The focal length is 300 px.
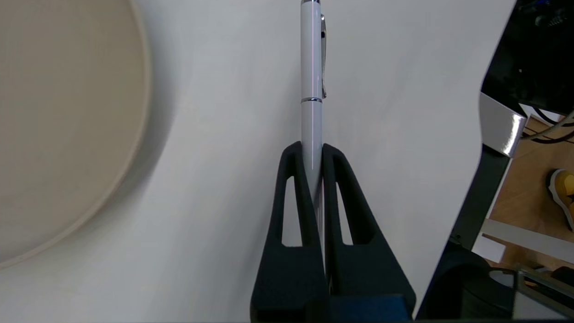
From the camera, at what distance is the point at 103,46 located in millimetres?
169

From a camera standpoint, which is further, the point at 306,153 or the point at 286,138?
the point at 286,138

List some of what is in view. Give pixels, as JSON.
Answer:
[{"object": "little clip", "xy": [323, 56]}]

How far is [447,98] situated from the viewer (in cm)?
21.8

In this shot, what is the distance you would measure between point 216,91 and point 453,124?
0.569ft

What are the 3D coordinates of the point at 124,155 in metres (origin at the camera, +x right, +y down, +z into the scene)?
(-0.092, -0.003, 0.170)

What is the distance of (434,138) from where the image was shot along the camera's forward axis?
218 mm

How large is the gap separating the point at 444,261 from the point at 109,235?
247 millimetres

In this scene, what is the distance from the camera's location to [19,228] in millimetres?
166

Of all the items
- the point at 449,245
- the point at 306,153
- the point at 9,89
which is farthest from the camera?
the point at 449,245

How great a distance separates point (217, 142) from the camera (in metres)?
0.19

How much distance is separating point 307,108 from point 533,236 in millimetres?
1200

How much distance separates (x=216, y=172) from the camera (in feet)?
0.63

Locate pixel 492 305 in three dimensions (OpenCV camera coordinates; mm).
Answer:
(135, 95, 189)

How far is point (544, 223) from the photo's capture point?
3.800 feet

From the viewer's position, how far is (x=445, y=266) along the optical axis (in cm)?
23.5

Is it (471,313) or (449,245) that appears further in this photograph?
(449,245)

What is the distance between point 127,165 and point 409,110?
0.19 m
